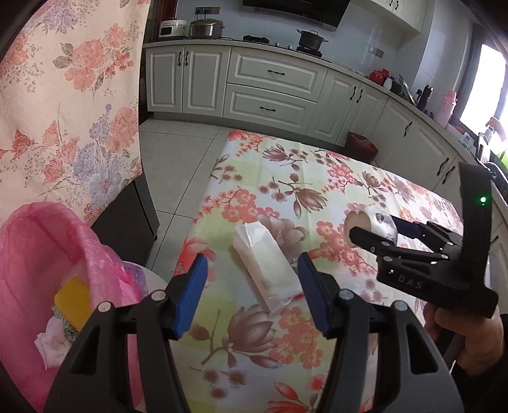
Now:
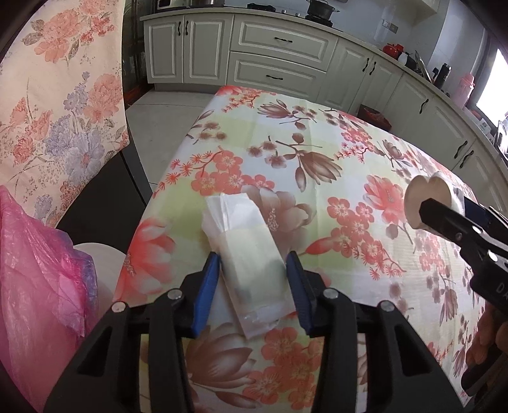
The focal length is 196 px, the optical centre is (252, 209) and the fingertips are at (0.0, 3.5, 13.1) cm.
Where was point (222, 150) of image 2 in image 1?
[240, 188]
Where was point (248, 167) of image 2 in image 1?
[260, 202]
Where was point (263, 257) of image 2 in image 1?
[276, 261]
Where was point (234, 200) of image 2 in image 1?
[253, 226]
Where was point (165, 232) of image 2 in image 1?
[207, 247]
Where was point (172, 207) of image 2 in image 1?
[211, 230]
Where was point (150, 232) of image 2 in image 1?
[196, 247]
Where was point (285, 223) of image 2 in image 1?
[288, 240]
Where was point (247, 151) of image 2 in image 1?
[258, 189]
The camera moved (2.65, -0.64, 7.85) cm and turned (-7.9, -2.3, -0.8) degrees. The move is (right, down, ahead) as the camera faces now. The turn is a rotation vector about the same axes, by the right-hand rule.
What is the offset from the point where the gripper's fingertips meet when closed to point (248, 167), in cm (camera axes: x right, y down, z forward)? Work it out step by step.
Match in image 1: (260, 202)
Lens distortion: small
Corrected for the turn = (260, 202) rotated by (7.9, 2.3, 0.8) degrees = (268, 175)
Shift in x = 268 - 248 = 20 px
Pixels from centre = 268 - 252 = 16 px
Depth = (focal length * move right - pixels from centre * move ahead) / shift = (196 * 2.65 - 16 * 7.85) / 20 = (519.4 - 125.6) / 20 = 393.8 / 20 = 19.7 cm
Right of the camera = (x - centre x) * depth / focal length = (248 - 252) * 19.7 / 196 = -0.4 cm
Down from the camera = (y - centre y) * depth / focal length = (167 - 209) * 19.7 / 196 = -4.2 cm
Offset = (right, down, depth) - fingertips = (-0.4, -4.2, 19.7) - (0.0, 3.5, 13.1) = (-0.4, -7.7, 6.6) cm
Is that point where the fingertips would close? no
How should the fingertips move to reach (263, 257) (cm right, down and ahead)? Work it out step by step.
Match in image 1: (276, 261)
Lens distortion: small
Corrected for the turn = (276, 261) rotated by (7.9, 2.3, 0.8) degrees = (283, 233)
Shift in y = 233 - 257 = -24 px
Pixels from centre = 233 - 209 = 24 px
Depth = (focal length * move down - pixels from centre * move ahead) / shift = (196 * (-0.64) - 24 * 7.85) / (-24) = (-125.44 - 188.4) / (-24) = -313.84 / (-24) = 13.1 cm
Right of the camera = (x - centre x) * depth / focal length = (263 - 252) * 13.1 / 196 = 0.7 cm
Down from the camera = (y - centre y) * depth / focal length = (257 - 209) * 13.1 / 196 = 3.2 cm
Offset = (right, down, depth) - fingertips = (0.7, 3.2, 13.1) - (0.0, 3.5, 13.1) = (0.7, -0.3, 0.0) cm
Is that point where the fingertips would close? yes
